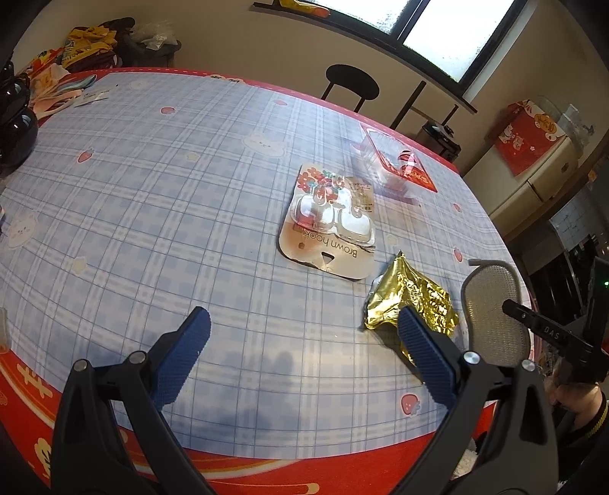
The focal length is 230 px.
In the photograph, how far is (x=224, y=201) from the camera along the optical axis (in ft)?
0.806

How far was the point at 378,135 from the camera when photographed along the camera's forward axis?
38.3 cm

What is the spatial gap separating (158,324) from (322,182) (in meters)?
0.262

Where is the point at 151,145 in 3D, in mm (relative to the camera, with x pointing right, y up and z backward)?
(-211, 136, -251)

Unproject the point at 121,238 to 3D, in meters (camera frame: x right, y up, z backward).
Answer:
(-0.181, 0.006, -0.180)

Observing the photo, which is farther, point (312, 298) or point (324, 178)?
point (324, 178)

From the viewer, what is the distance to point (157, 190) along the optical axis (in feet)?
0.726

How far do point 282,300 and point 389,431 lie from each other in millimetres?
178

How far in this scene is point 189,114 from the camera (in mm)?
310

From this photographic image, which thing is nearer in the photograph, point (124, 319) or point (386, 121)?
point (124, 319)

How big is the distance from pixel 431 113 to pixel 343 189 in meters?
1.478

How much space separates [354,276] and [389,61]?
135.4 centimetres

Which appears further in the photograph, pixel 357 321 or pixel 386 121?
pixel 386 121

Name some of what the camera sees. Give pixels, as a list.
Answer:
- black teapot (15, 130)

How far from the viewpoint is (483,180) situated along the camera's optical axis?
1383mm

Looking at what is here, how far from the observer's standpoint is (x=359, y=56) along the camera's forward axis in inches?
37.18

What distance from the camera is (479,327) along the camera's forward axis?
0.748 feet

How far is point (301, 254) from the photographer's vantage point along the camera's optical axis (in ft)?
0.787
